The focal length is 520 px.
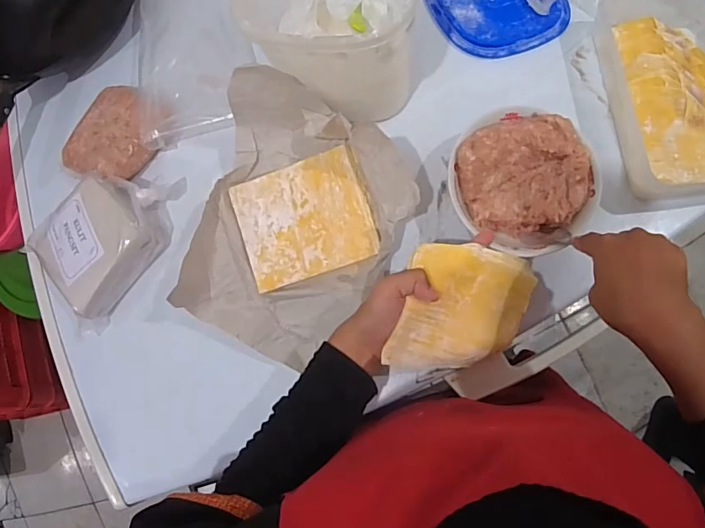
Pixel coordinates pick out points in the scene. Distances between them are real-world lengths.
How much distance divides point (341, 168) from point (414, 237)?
10.3cm

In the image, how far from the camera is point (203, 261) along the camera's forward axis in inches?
19.53

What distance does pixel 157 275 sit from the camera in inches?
22.62

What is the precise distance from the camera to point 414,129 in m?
0.55

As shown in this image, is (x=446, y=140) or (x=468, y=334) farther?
(x=446, y=140)

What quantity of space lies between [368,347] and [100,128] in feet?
1.38

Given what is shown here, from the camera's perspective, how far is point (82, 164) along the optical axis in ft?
1.87

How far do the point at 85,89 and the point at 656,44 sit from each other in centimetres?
75.4

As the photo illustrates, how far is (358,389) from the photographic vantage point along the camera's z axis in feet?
1.45

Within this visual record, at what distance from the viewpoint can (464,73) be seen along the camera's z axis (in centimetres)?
55.3

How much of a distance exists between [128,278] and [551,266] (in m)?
0.45

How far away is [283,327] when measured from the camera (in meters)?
0.53

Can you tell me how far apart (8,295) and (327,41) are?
3.799ft

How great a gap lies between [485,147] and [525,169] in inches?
1.89

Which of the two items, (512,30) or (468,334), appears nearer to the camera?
(468,334)

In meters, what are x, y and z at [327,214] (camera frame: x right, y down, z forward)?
(-0.024, -0.048, 0.502)

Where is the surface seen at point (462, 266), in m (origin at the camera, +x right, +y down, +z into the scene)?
(0.093, 0.003, 0.435)

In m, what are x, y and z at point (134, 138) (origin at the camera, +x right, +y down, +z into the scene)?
(-0.259, -0.139, 0.559)

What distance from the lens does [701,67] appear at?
488 millimetres

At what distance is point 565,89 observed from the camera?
1.740ft
